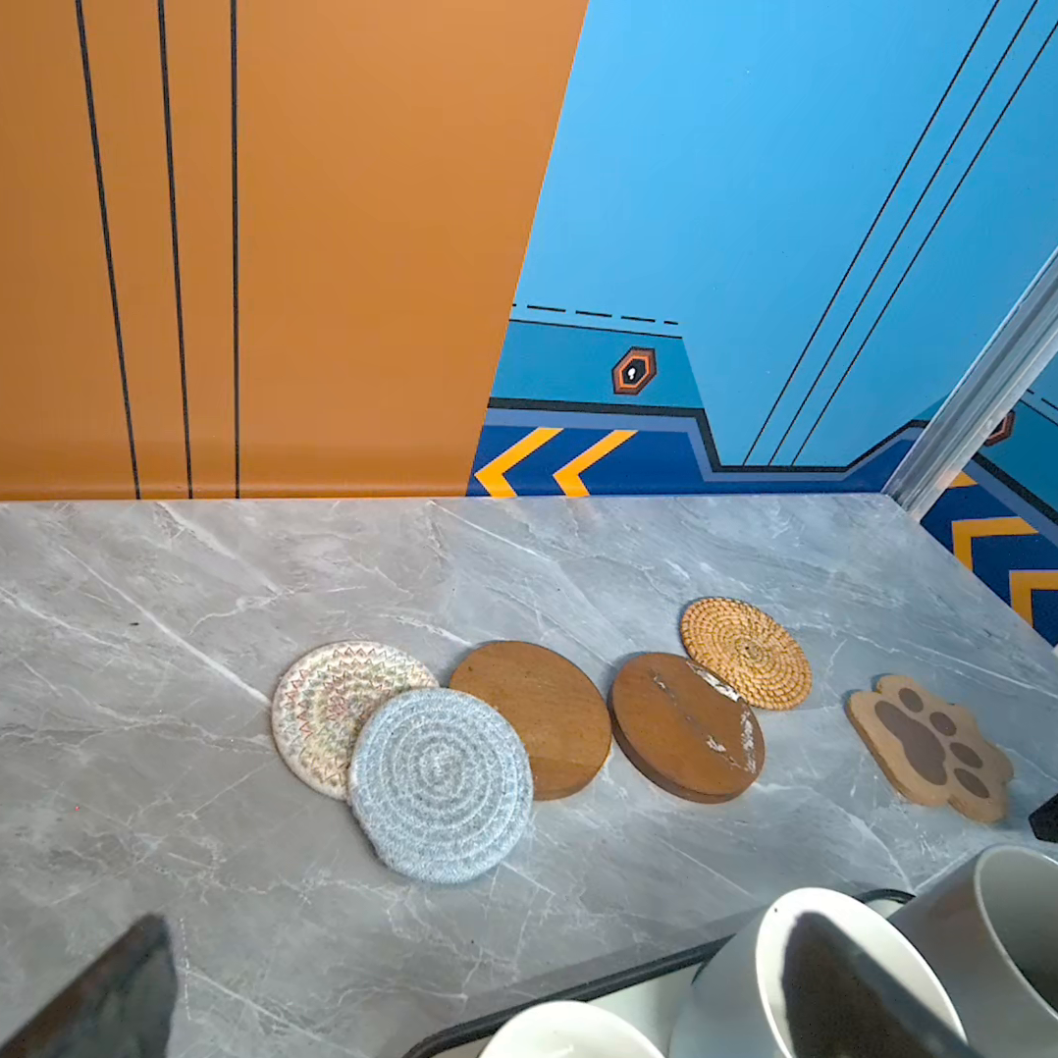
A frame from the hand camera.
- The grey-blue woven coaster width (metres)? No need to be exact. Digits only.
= 0.10
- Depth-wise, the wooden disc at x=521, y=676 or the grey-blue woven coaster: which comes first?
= grey-blue woven coaster
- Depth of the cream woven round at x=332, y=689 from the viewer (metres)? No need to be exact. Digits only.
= 0.41
